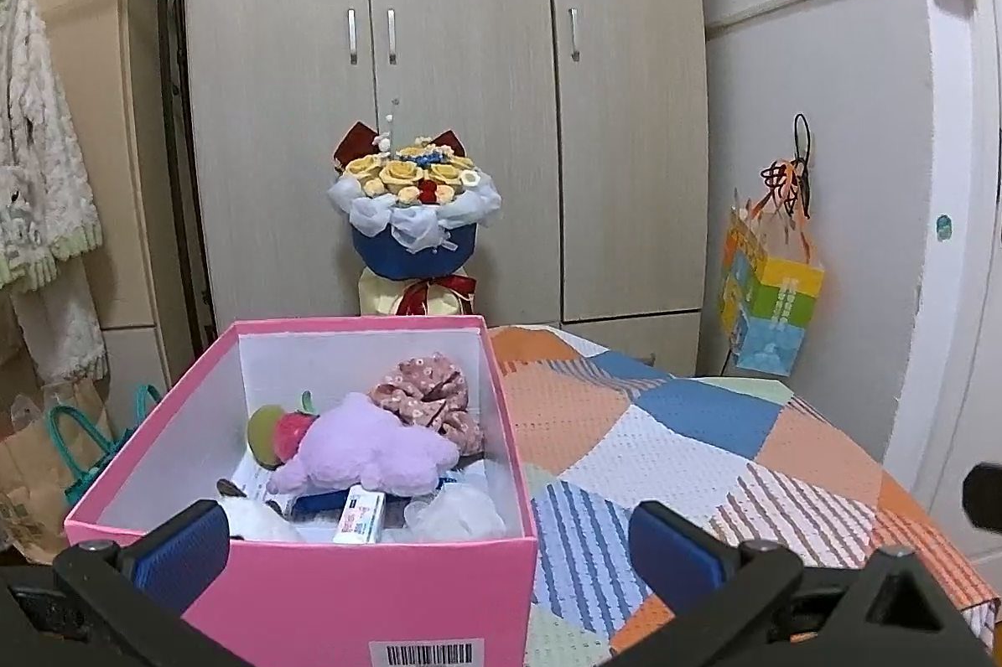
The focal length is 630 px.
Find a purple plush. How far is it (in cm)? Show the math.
Position in the image: (370, 452)
Edges: (300, 444), (456, 445)
Size in pixels = √((456 - 300)² + (445 - 444)²) = 156 px
True size ≈ 10.3 cm
Distance = focal length · true size / size in pixels = 630 · 10.3 / 156 = 41.6 cm
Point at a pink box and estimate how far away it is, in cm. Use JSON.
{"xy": [332, 598], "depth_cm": 24.1}
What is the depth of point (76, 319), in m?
1.220
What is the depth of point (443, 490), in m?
0.370
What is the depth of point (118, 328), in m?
1.311
